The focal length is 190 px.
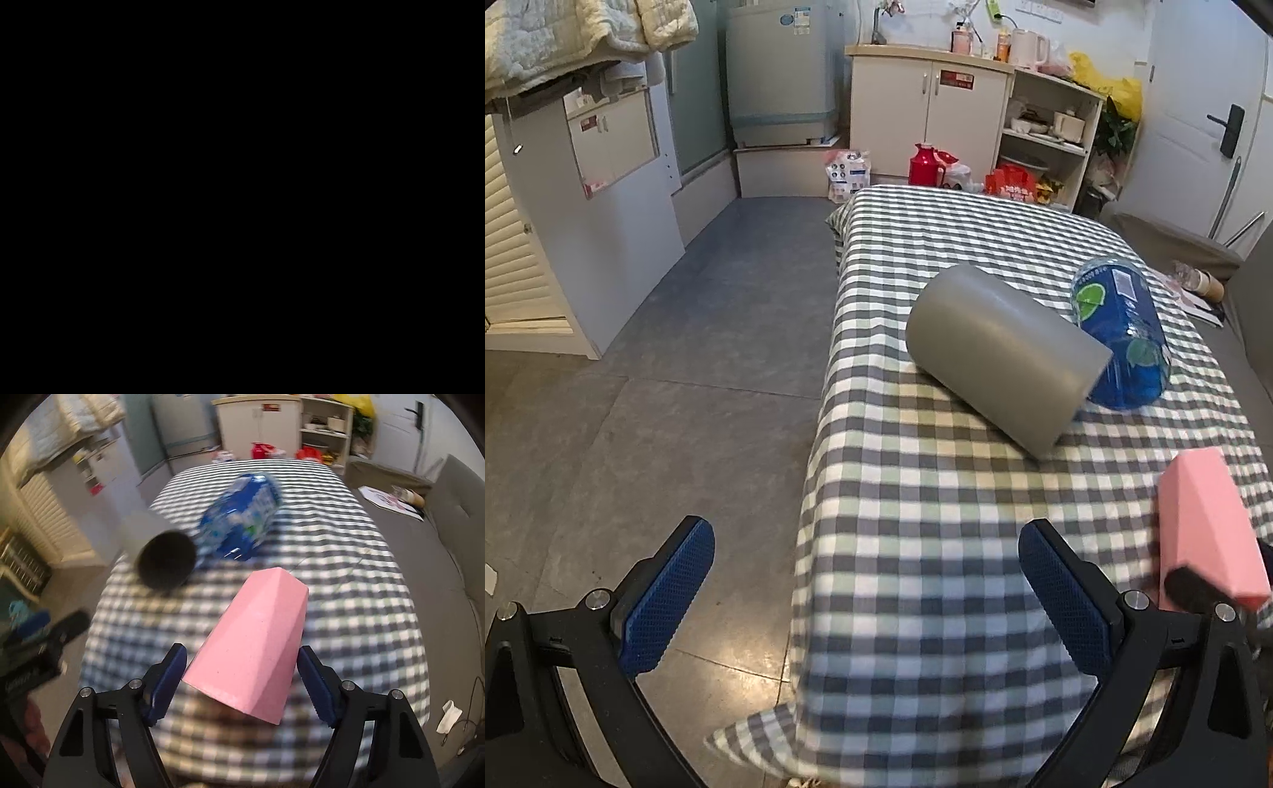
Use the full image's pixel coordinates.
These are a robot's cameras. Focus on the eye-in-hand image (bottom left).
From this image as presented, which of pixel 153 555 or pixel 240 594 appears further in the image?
pixel 153 555

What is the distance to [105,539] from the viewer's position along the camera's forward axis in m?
0.956

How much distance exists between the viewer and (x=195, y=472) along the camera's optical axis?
1.245 ft

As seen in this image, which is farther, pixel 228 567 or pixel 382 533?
pixel 382 533

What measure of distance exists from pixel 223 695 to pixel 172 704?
3.47 inches

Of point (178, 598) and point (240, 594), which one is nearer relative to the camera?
point (240, 594)

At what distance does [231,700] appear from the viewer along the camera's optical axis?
76mm

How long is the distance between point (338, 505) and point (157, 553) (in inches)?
10.99

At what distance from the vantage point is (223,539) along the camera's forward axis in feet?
0.582

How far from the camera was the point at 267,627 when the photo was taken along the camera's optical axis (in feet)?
0.325

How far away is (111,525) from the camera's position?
976 mm

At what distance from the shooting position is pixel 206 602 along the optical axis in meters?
0.182

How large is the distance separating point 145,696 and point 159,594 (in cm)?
14.6

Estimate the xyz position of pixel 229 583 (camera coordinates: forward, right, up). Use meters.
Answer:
(0.190, -0.013, 0.014)

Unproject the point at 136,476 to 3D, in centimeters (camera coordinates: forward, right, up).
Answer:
(108.8, -85.0, 97.8)

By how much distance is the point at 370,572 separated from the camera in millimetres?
175

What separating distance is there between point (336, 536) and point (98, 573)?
138.6cm
